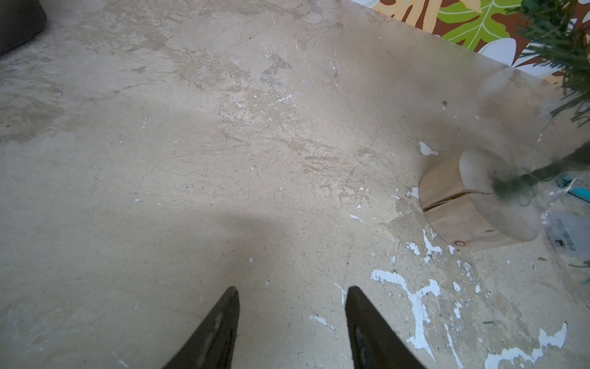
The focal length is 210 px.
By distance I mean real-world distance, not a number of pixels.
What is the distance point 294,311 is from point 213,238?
79 mm

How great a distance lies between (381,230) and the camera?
20.3 cm

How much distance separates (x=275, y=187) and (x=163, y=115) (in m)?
0.122

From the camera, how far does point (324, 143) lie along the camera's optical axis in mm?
232

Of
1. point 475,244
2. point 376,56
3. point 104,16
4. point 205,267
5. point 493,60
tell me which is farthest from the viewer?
point 493,60

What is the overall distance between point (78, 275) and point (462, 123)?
470mm

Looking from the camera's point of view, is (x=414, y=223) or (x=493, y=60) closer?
(x=414, y=223)

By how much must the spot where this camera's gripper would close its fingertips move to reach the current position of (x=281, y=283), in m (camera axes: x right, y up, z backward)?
(-0.010, -0.022, -0.064)

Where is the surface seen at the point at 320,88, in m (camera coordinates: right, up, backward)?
(0.035, 0.116, -0.270)

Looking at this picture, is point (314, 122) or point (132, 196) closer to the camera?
point (132, 196)

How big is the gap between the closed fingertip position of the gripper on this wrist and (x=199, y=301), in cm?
8.2

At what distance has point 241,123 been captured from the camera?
21.2cm

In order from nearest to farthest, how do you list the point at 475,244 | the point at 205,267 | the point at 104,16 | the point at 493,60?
the point at 205,267
the point at 475,244
the point at 104,16
the point at 493,60

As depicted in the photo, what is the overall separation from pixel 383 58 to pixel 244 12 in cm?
23.0

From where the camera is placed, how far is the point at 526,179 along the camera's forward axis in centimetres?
17.6

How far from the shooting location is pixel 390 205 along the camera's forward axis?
0.219 metres

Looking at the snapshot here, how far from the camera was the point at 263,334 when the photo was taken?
14.2cm

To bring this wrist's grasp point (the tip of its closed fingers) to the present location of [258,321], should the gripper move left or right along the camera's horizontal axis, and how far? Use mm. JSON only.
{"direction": "left", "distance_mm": 25}

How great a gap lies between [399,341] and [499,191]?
209 mm

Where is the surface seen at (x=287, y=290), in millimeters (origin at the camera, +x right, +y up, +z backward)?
(-5, -77, -158)

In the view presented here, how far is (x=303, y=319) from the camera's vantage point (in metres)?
0.153

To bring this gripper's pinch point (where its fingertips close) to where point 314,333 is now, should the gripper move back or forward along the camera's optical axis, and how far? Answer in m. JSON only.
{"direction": "forward", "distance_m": 0.055}

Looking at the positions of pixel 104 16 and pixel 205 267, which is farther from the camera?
pixel 104 16

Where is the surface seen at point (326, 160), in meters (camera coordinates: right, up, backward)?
(0.035, 0.022, -0.222)

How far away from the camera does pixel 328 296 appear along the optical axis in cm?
16.4

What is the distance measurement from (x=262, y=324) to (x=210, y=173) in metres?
0.119

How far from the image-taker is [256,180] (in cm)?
19.0
